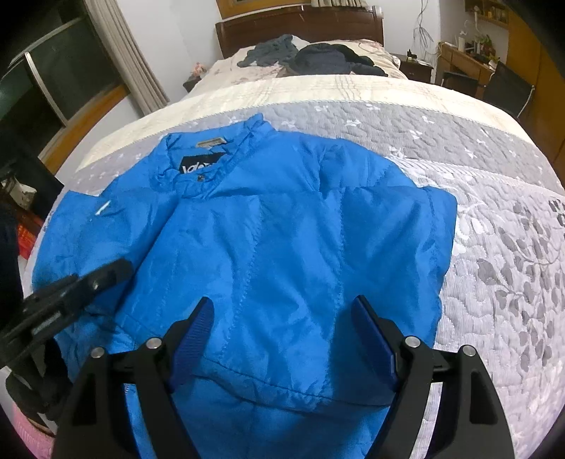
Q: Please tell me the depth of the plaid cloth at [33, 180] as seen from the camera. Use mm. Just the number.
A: Not in frame
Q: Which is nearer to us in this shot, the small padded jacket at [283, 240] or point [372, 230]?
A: point [372, 230]
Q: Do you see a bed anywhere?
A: Yes
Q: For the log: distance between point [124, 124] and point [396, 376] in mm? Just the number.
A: 2091
